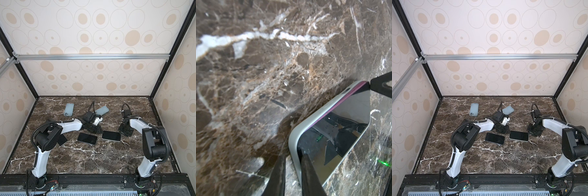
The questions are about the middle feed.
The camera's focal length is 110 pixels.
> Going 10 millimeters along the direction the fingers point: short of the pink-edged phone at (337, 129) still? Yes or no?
Yes
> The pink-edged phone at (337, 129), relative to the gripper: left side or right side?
Right
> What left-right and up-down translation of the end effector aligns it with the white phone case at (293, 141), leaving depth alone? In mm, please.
Right 1 millimeter and up 16 millimeters
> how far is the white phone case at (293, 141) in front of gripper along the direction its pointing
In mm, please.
6 millimeters
